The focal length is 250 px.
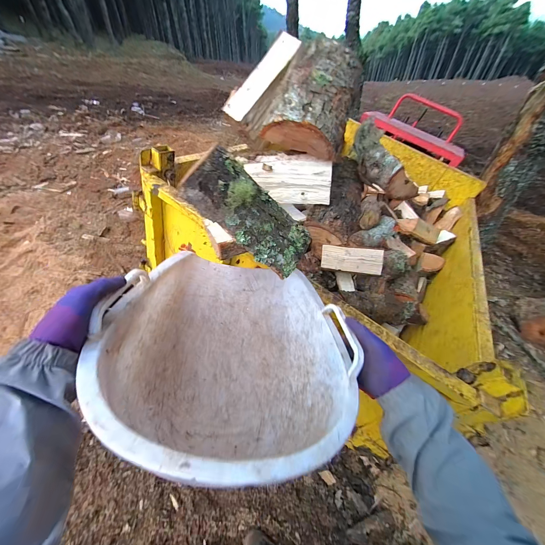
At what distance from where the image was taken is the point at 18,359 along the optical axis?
0.26 metres

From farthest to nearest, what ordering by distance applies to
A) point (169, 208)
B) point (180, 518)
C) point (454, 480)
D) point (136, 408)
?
point (180, 518)
point (169, 208)
point (136, 408)
point (454, 480)

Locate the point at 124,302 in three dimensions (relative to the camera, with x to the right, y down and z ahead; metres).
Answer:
(-0.240, 0.049, 0.396)

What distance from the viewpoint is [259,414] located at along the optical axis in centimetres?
44.7

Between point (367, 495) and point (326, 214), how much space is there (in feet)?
5.08

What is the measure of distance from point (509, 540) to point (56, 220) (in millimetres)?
2669

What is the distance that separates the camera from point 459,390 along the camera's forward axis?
0.52m

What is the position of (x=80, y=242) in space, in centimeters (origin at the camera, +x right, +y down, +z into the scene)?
(-146.3, -23.2, 186.7)

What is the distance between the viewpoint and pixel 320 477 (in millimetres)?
1289

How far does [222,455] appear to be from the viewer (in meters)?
0.40

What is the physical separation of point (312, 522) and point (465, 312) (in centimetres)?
119.2

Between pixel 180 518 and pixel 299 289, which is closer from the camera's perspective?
pixel 299 289

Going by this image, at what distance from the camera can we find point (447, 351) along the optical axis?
750 millimetres

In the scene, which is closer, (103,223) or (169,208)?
(169,208)

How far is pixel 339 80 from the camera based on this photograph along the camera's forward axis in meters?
0.43

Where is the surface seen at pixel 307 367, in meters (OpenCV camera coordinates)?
(0.071, 0.190, 0.488)

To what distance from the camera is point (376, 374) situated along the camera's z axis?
0.40 metres

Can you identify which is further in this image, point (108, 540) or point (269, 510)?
point (269, 510)

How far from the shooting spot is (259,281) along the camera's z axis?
0.61 meters

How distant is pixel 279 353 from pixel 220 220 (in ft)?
1.02

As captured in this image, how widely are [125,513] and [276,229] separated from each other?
1334mm

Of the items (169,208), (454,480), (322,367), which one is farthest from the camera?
(169,208)

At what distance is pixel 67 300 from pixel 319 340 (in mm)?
408
